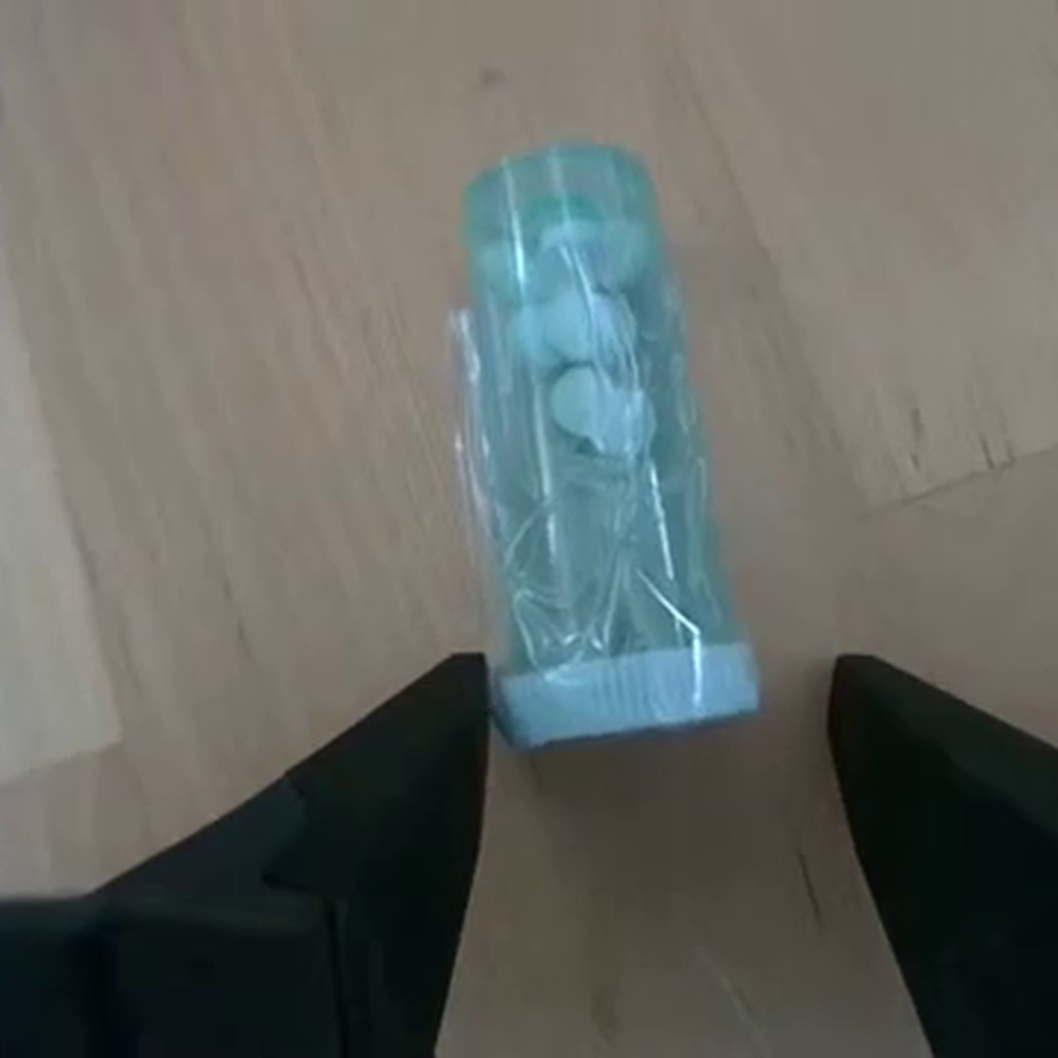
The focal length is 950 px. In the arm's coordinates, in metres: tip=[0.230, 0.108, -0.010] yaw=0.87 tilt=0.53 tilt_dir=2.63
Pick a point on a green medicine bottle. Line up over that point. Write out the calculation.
Green medicine bottle: pixel (589, 442)
Where the gripper would land: (686, 687)
Offset right in the picture ≈ -0.010 m
Offset up in the picture ≈ 0.027 m
Picture right, in the arm's axes = (cos(yaw), sin(yaw)) = (cos(0.87), sin(0.87)) = (0.645, 0.764)
Picture up, in the arm's axes = (-sin(yaw), cos(yaw)) = (-0.764, 0.645)
Move = offset right * picture right + offset up * picture up = -0.010 * (0.645, 0.764) + 0.027 * (-0.764, 0.645) = (-0.027, 0.010) m
Target = tip + move = (0.230, 0.108) + (-0.027, 0.010) = (0.203, 0.118) m
Length of the move = sqrt((-0.027)^2 + 0.010^2) = 0.029 m
Lined up before the move (within 0.02 m)? 0.029 >= 0.02, so no
